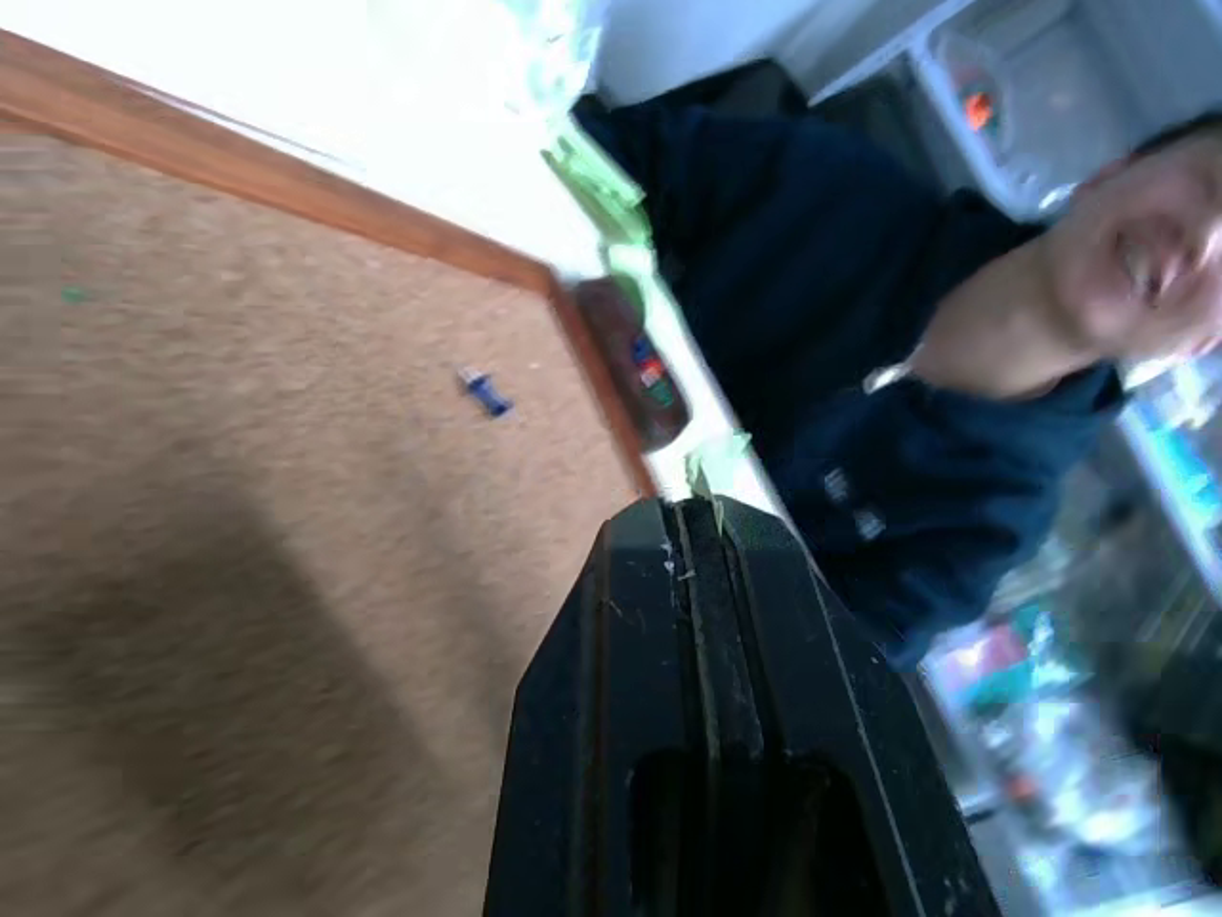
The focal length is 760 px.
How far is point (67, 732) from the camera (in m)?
0.092
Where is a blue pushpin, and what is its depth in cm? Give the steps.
Location: (478, 383)
Edge pixels: (464, 369), (505, 414)
Apparent size = √((505 − 464)² + (414 − 369)²) = 61 px
Physical size ≈ 1.9 cm
Depth = focal length × physical size ÷ apparent size = 760 × 1.9 ÷ 61 = 23.7 cm
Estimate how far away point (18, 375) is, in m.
0.107
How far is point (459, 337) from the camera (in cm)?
23.9
